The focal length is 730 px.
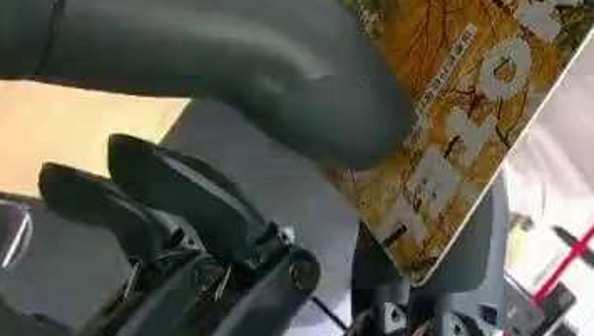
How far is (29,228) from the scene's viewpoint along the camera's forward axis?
1900 millimetres

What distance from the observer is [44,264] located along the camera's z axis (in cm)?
202.9

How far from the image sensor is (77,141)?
2.009 ft

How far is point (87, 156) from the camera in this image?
2.062 feet

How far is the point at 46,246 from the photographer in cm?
199.3
